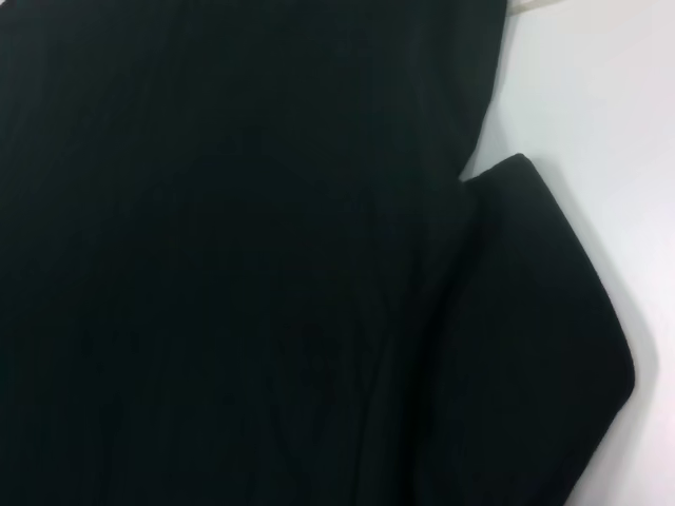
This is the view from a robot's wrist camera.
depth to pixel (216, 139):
37 cm
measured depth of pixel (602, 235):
23 cm
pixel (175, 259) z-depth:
34 cm
